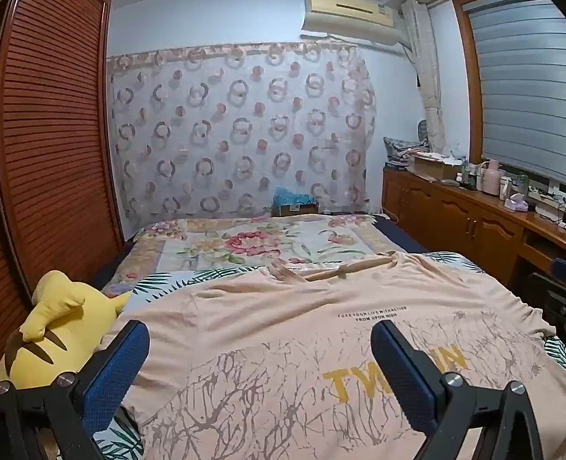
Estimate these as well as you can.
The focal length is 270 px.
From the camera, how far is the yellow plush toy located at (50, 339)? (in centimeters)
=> The yellow plush toy located at (50, 339) sits about 34.0 centimeters away.
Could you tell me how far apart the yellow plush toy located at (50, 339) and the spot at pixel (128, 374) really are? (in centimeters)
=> About 50.6 centimeters, straight-line.
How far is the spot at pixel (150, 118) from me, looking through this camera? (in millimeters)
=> Roughly 1785 millimeters.
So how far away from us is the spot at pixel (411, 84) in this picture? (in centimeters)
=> About 207.2 centimeters.
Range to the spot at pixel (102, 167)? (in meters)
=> Roughly 1.004 meters.
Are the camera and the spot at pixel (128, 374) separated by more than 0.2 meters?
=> nope
